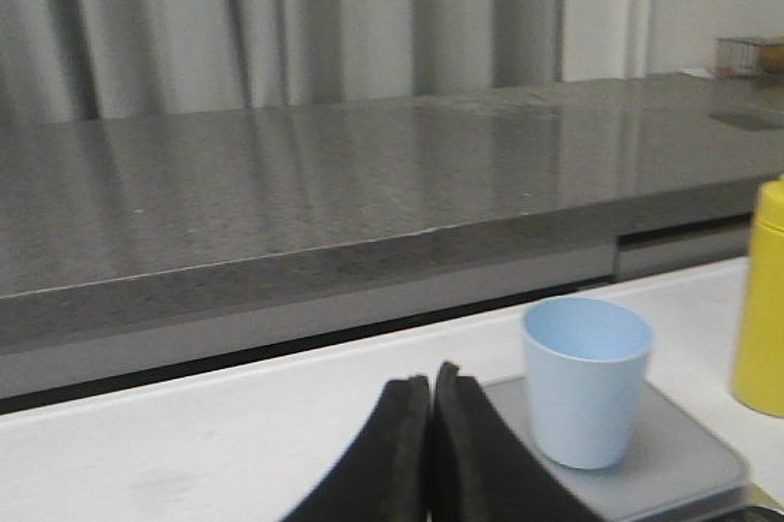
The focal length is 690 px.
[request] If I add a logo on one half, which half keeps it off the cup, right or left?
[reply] left
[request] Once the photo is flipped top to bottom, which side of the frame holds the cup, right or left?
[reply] right
